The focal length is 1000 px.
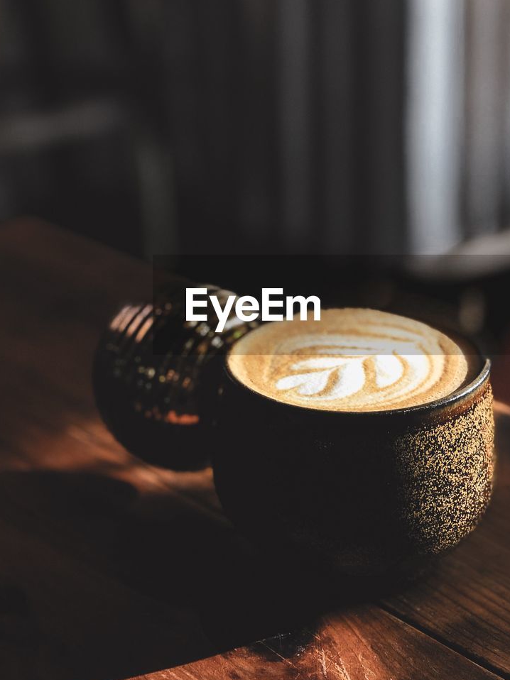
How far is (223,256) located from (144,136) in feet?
1.01

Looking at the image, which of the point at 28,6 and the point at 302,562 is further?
the point at 28,6

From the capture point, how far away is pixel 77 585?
366 millimetres

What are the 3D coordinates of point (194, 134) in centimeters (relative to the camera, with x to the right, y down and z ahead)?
(-12, -41, 195)

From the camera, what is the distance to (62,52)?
67.7 inches

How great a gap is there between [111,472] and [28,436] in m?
0.05

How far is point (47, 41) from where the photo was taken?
1.73m

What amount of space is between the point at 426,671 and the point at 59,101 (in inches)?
61.8

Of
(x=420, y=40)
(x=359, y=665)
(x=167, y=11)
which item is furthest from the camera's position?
(x=167, y=11)

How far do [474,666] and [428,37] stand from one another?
55.1 inches

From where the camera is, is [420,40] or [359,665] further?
[420,40]

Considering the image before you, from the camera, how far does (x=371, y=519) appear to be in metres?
0.32

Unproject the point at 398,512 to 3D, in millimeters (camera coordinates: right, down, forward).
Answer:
(46, 55, 320)

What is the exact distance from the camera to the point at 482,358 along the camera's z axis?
1.15 ft

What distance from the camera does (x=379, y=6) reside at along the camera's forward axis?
5.18 feet

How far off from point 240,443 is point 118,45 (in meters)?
1.56

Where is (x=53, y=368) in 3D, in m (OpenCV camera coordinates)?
(-0.11, 0.02, 0.54)

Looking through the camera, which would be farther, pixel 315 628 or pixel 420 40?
pixel 420 40

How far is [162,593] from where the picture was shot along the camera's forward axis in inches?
14.2

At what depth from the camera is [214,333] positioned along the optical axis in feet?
1.35

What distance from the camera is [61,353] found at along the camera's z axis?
1.82 ft

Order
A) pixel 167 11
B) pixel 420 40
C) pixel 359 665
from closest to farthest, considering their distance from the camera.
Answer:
pixel 359 665
pixel 420 40
pixel 167 11

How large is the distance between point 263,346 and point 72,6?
4.93ft
